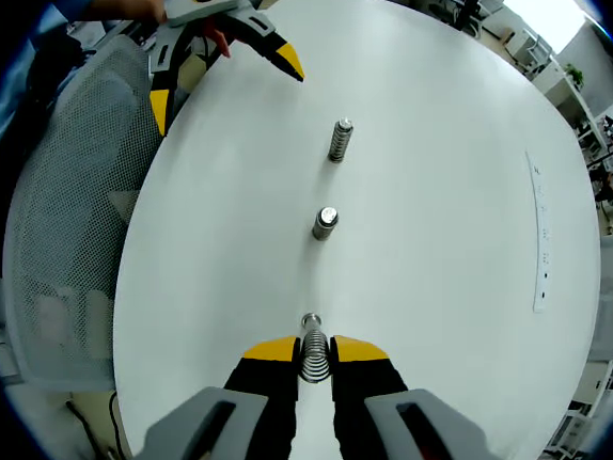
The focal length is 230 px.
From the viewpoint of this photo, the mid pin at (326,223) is 153 mm away.
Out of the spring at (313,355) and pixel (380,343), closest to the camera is the spring at (313,355).
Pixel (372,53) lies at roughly 272 mm from the camera.
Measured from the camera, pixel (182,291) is 193 mm away.
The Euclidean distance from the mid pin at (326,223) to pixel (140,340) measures 238 mm.
